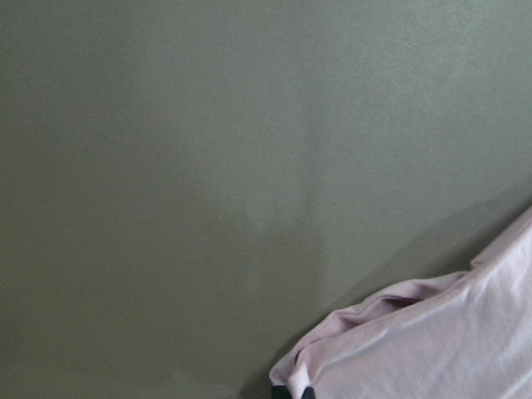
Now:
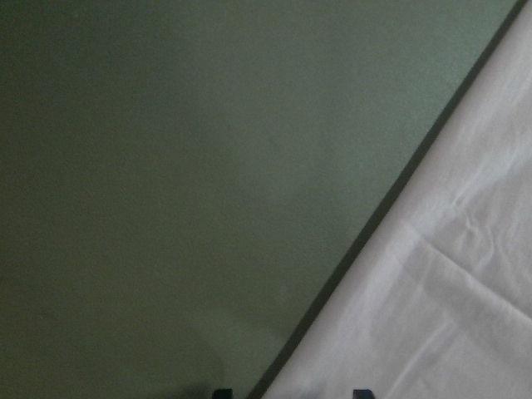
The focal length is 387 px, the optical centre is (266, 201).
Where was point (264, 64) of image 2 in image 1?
[77, 58]
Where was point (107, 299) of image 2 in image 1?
out of view
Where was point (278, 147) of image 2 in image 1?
[117, 143]
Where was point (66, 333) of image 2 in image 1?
out of view
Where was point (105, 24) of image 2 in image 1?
out of view
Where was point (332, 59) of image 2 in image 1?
[152, 33]
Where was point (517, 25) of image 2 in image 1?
out of view
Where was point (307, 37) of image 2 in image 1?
[117, 17]
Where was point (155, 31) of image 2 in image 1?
out of view
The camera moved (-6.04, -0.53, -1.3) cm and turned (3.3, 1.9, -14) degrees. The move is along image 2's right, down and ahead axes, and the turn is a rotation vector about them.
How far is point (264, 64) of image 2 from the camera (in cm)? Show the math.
Same point in image 1: (77, 58)
Lens distortion: small
With the camera's turn undone = (77, 58) rotated by (-3.3, -1.9, 14) degrees = (103, 38)
Parallax in x = 103 − 264 = -161 px
Pixels from centre = 103 − 266 = -163 px
Depth = (focal length × move right − pixels from centre × move ahead) / parallax = (387 × (-6.04) − (-163) × (-1.3)) / (-161) = (-2337.48 − 211.9) / (-161) = -2549.38 / (-161) = 15.8 cm
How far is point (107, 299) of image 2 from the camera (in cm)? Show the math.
Same point in image 1: out of view, so can't triangulate
Estimated depth ≈ 14.8 cm
